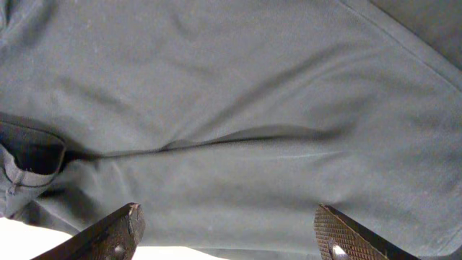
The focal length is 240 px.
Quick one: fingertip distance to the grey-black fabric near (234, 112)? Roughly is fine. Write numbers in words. Seventeen centimetres.
